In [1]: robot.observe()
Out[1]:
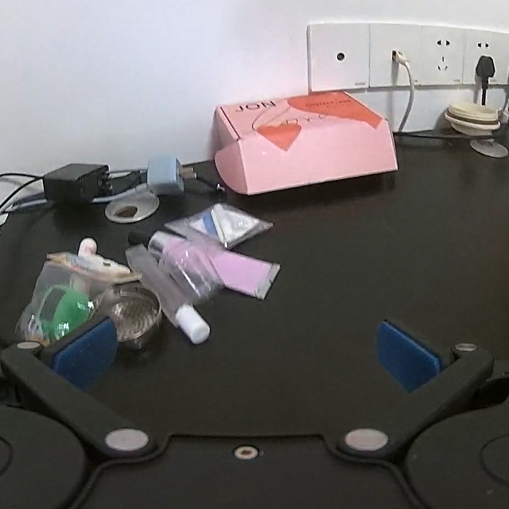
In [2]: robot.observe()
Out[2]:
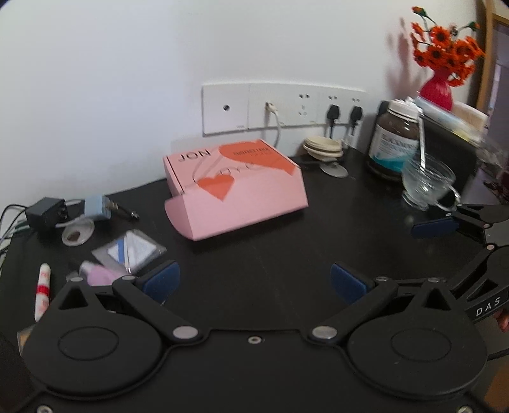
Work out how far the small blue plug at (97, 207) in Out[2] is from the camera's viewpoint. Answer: I'd say 10.9in.
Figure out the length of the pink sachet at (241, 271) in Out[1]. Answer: I'd put the pink sachet at (241, 271) in Out[1] at 1.9in.
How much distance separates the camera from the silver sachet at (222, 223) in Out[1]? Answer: 14.3in.
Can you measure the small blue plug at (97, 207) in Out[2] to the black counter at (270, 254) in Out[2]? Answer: Close to 9.5in.
